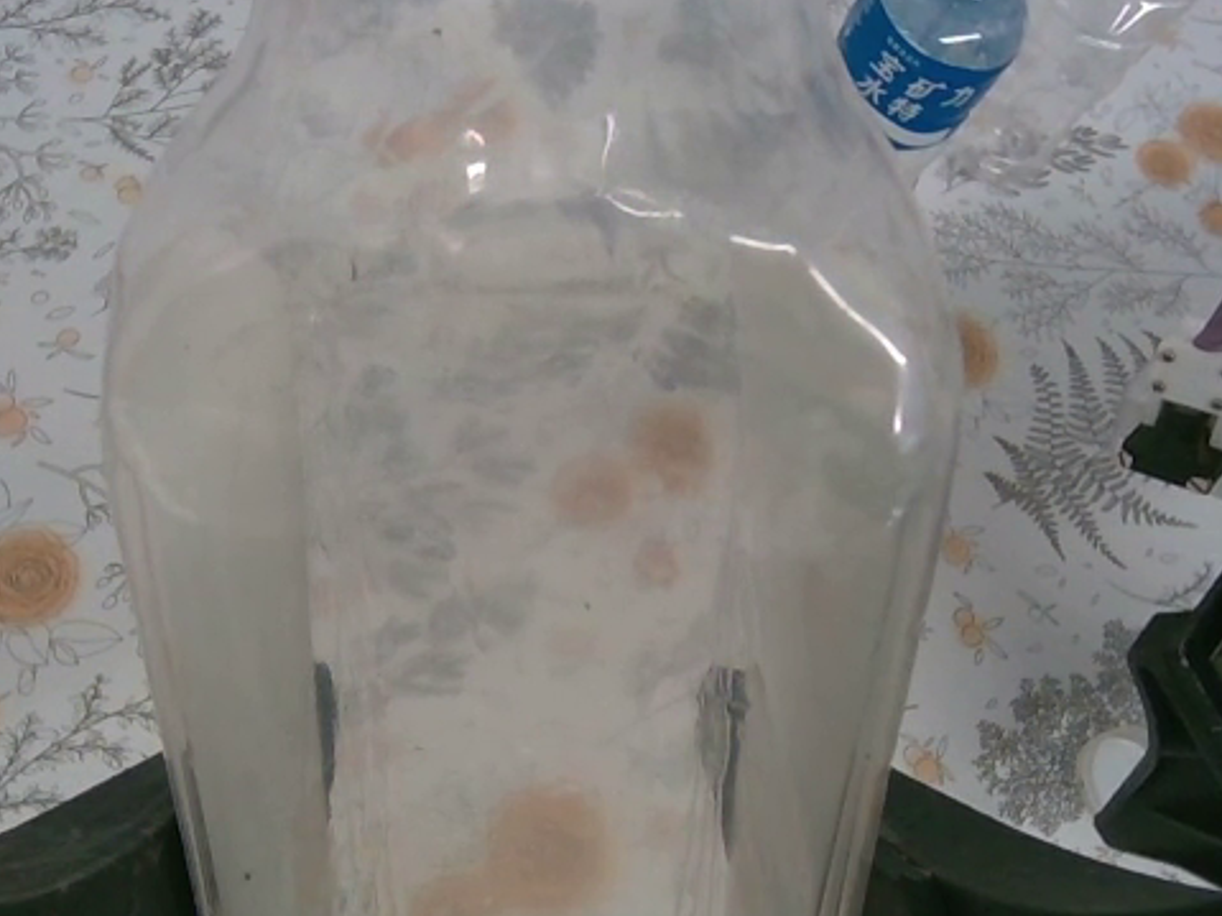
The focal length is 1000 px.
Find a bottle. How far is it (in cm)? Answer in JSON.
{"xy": [932, 34], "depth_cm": 35.5}
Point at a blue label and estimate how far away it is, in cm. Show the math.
Position in the image: (919, 95)
Opposite edges: (843, 33), (965, 117)
Size in pixels = √((965 - 843)² + (117 - 33)²) = 148 px
Actual size ≈ 5.6 cm
Distance = focal length × actual size / size in pixels = 1000 × 5.6 / 148 = 37.8 cm
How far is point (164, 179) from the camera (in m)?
0.424
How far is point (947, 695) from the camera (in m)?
0.401
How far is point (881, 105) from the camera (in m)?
0.381
